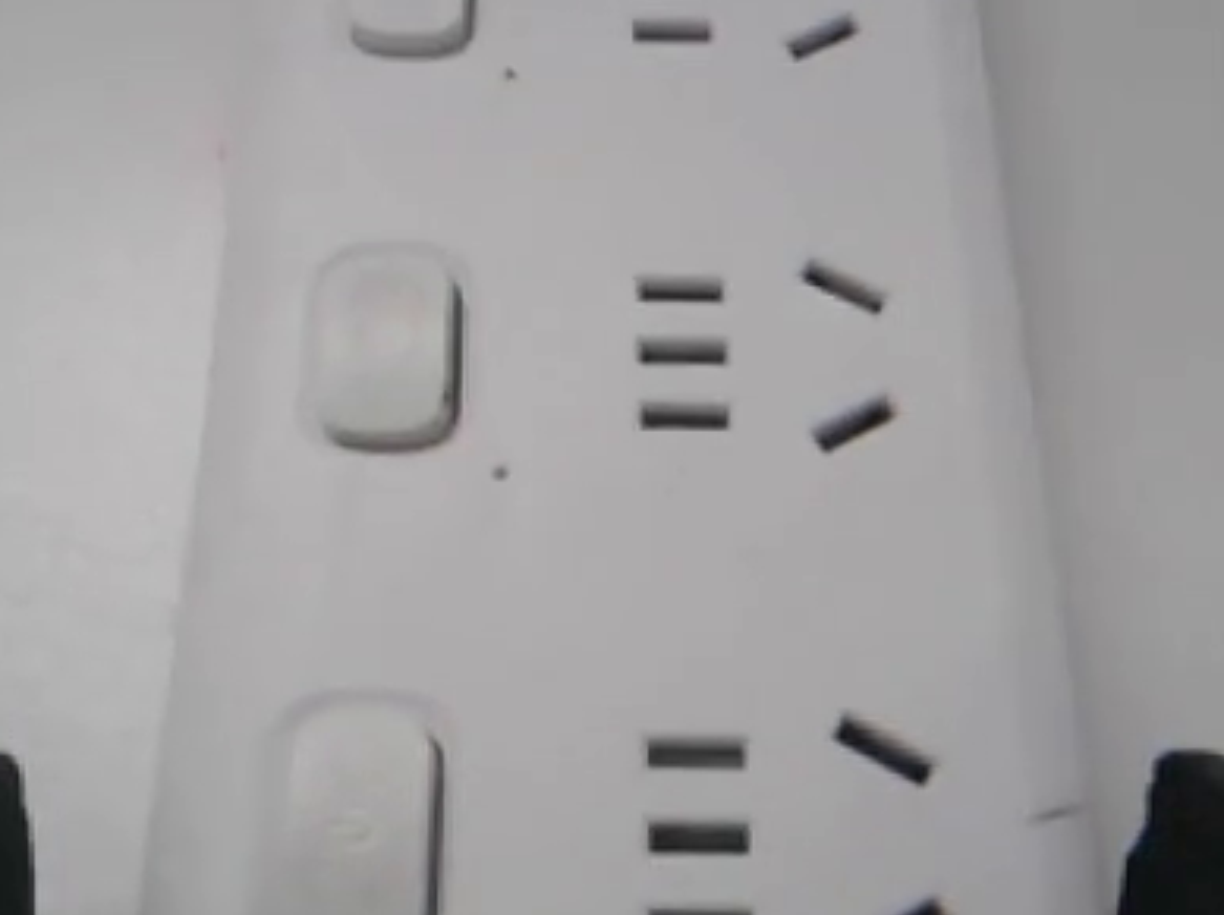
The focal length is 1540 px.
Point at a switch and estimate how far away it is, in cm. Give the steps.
Pixel: (363, 809)
Opposite edges: (278, 834), (438, 834)
Size in the image = 438 − 278 = 160 px
True size ≈ 1.2 cm
Depth = focal length × true size ÷ size in the image = 1540 × 1.2 ÷ 160 = 11.6 cm
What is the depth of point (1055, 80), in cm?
18.3
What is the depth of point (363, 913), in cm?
11.0
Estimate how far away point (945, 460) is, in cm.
12.7
